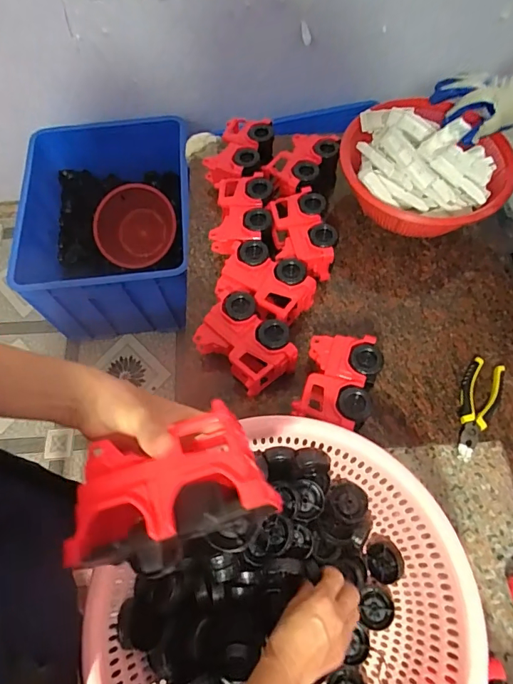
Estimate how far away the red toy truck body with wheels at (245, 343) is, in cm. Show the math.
Edges: (212, 306), (290, 372)
Physical span across the view ≈ 15.7 cm
Span in the image = √((290 − 212)² + (372 − 306)²) = 102 px
Focal length ≈ 440 px
Depth = focal length × physical span ÷ span in the image = 440 × 15.7 ÷ 102 = 67.7 cm
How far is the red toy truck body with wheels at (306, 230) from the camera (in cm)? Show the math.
Edges: (319, 194), (319, 280)
Physical span across the view ≈ 15.2 cm
Span in the image = 280 − 194 = 86 px
Depth = focal length × physical span ÷ span in the image = 440 × 15.2 ÷ 86 = 77.8 cm
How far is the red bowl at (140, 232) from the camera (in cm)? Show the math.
Edges: (133, 183), (133, 270)
Physical span across the view ≈ 30.0 cm
Span in the image = 270 − 183 = 87 px
Depth = focal length × physical span ÷ span in the image = 440 × 30.0 ÷ 87 = 151.7 cm
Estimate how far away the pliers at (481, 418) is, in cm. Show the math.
Edges: (498, 365), (465, 461)
Physical span across the view ≈ 15.4 cm
Span in the image = √((498 − 465)² + (461 − 365)²) = 102 px
Depth = focal length × physical span ÷ span in the image = 440 × 15.4 ÷ 102 = 66.4 cm
